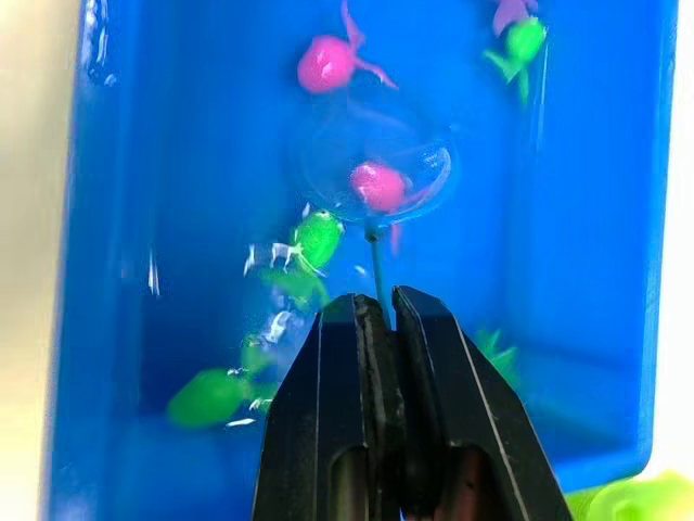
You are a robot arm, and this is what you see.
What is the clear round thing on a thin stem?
A small scoop or net

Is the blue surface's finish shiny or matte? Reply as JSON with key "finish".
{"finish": "shiny"}

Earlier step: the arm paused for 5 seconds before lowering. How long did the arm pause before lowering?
The arm paused for 5 seconds.

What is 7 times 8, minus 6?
50

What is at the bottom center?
Black gripper jaws

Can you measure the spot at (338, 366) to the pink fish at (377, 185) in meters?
0.117

